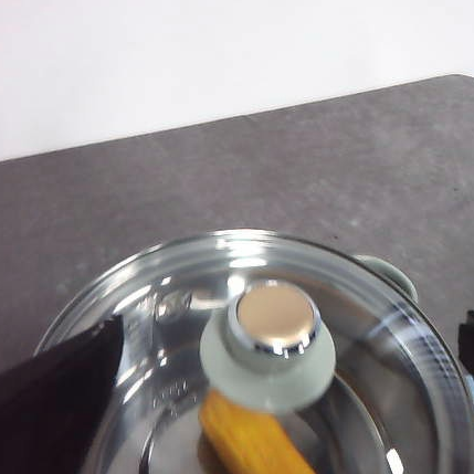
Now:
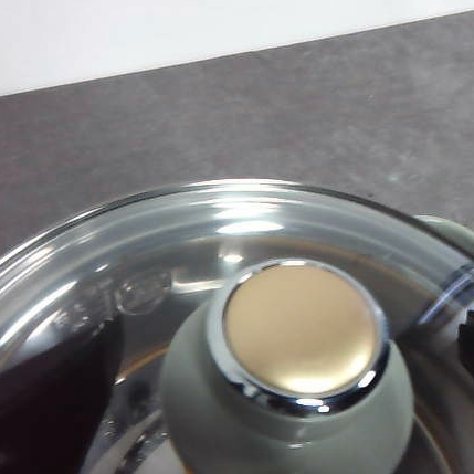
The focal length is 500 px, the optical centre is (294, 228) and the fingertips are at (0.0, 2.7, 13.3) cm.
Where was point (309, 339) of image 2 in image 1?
[279, 322]
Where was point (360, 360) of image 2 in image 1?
[303, 332]
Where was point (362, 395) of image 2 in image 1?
[304, 350]
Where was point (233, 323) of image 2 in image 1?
[242, 313]
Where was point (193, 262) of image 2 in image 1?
[208, 285]
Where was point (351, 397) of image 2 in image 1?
[298, 349]
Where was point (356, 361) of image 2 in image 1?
[301, 333]
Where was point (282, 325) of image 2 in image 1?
[266, 315]
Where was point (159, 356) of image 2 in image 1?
[186, 347]
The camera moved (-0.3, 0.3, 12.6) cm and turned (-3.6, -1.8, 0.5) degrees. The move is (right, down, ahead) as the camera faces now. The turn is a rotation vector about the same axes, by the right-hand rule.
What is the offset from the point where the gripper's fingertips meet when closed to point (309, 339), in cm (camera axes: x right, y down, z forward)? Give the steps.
In image 1: (279, 322)
Lens distortion: small
With the camera's turn undone = (279, 322) rotated by (3.6, 1.8, -0.5) degrees = (295, 290)
Shift in y = 290 − 339 = -49 px
Pixels from centre = 290 − 228 = 62 px
Depth = (focal length × move down − pixels from centre × move ahead) / shift = (500 × 0.3 − 62 × 12.6) / (-49) = (150 − 781.2) / (-49) = -631.2 / (-49) = 12.9 cm
Right of the camera = (x − centre x) × depth / focal length = (309 − 294) × 12.9 / 500 = 0.4 cm
Down from the camera = (y − centre y) × depth / focal length = (339 − 228) × 12.9 / 500 = 2.9 cm
From the fingertips = (right, down, depth) − fingertips = (0.4, 2.9, 12.9) − (0.0, 2.7, 13.3) = (0.4, 0.2, -0.4) cm
Between the fingers? yes
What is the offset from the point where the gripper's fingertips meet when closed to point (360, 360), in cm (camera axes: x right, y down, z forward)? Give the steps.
In image 1: (303, 332)
Lens distortion: small
With the camera's turn undone = (303, 332) rotated by (3.6, 1.8, -0.5) degrees = (319, 300)
Shift in y = 300 − 360 = -60 px
Pixels from centre = 300 − 228 = 72 px
Depth = (focal length × move down − pixels from centre × move ahead) / shift = (500 × 0.3 − 72 × 12.6) / (-60) = (150 − 907.2) / (-60) = -757.2 / (-60) = 12.6 cm
Right of the camera = (x − centre x) × depth / focal length = (360 − 294) × 12.6 / 500 = 1.7 cm
Down from the camera = (y − centre y) × depth / focal length = (360 − 228) × 12.6 / 500 = 3.3 cm
From the fingertips = (right, down, depth) − fingertips = (1.7, 3.3, 12.6) − (0.0, 2.7, 13.3) = (1.7, 0.6, -0.7) cm
Between the fingers? yes
